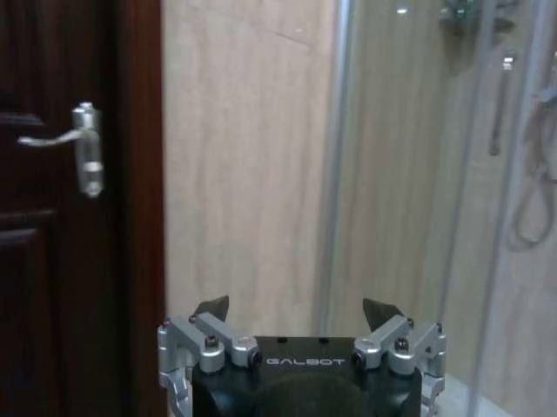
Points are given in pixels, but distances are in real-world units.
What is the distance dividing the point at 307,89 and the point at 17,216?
0.647m

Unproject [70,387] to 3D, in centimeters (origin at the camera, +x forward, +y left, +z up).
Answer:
(59.5, 44.7, -27.8)

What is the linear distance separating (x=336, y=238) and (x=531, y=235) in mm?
837

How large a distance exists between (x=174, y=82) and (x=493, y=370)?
1.430 meters

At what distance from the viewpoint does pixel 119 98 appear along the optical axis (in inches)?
20.28

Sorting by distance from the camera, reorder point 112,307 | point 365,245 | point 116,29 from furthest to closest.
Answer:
point 365,245
point 112,307
point 116,29

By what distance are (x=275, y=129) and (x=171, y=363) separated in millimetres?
603

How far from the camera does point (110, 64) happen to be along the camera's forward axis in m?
0.530

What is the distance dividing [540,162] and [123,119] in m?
1.376

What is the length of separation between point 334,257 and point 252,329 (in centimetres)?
28.3

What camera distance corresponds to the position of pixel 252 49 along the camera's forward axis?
637 millimetres

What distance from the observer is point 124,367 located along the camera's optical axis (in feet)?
1.996

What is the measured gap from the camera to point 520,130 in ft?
1.744

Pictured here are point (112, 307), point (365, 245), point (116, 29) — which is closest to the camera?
point (116, 29)

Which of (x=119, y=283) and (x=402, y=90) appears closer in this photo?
(x=119, y=283)

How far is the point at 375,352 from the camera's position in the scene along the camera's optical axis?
122mm

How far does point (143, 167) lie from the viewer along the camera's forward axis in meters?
0.523

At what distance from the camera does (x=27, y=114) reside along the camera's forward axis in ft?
1.611

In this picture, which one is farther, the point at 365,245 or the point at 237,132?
the point at 365,245

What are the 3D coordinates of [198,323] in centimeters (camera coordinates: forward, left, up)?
(14.5, 4.2, -4.3)

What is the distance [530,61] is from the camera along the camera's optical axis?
0.522 m

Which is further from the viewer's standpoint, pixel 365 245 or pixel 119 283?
pixel 365 245

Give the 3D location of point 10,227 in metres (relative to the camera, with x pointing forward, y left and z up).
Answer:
(0.500, 0.480, -0.019)
